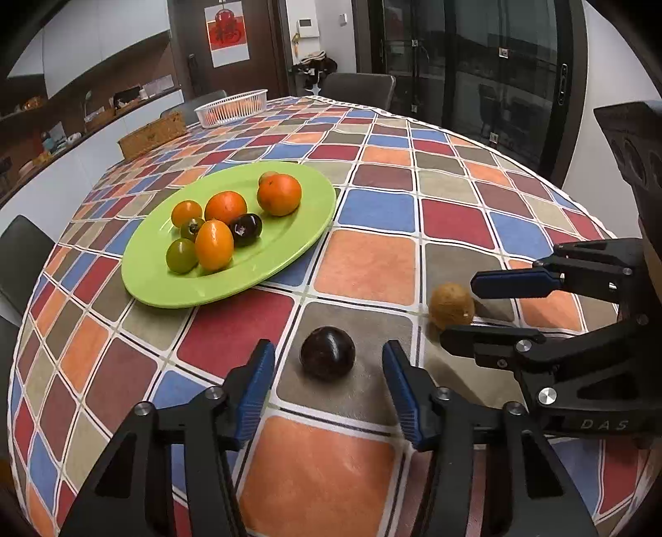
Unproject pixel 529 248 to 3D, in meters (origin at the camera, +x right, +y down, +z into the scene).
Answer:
(0.188, -0.031, 0.182)

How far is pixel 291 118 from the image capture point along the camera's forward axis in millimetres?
544

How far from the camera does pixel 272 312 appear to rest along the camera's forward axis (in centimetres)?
15.9

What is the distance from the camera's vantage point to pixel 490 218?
0.213m

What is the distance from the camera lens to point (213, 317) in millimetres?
160

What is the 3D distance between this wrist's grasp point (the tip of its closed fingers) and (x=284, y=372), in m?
0.028

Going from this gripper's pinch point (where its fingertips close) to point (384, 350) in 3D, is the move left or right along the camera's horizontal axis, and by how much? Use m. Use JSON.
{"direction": "right", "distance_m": 0.027}

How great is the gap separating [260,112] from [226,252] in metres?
0.736

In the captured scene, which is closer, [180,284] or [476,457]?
[476,457]

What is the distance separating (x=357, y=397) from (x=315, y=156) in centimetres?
31.7

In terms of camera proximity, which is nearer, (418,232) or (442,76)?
(418,232)

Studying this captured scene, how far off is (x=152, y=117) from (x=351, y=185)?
6.000 feet

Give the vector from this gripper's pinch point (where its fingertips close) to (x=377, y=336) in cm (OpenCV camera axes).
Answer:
(2.8, -0.3, 1.2)

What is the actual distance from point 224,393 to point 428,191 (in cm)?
26.4

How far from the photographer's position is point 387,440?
10.3 centimetres

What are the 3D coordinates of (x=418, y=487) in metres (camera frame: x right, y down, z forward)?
(0.042, 0.096, 0.084)

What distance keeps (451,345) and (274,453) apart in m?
0.103

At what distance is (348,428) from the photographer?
0.358 ft

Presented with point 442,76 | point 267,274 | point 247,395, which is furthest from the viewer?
point 442,76

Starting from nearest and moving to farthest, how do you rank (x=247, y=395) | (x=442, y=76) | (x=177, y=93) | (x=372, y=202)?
(x=247, y=395) < (x=372, y=202) < (x=442, y=76) < (x=177, y=93)

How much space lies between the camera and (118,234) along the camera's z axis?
26.0cm

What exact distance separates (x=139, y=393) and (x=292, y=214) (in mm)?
189

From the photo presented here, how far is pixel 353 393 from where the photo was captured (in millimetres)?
121

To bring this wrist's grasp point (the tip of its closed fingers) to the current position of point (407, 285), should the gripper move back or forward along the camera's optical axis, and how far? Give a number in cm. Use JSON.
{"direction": "forward", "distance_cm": 3.4}

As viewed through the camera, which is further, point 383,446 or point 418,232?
point 418,232

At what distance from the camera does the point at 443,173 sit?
28.0 cm

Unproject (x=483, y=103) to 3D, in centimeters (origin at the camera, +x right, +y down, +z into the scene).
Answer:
(80.0, -91.6, 88.5)
